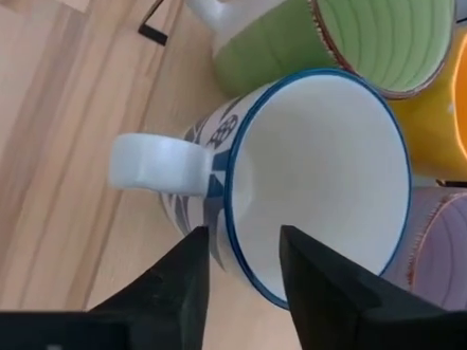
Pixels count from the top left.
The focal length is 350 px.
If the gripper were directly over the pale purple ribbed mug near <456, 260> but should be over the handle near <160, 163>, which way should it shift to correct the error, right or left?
left
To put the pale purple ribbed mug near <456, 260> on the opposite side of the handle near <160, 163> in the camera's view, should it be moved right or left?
left
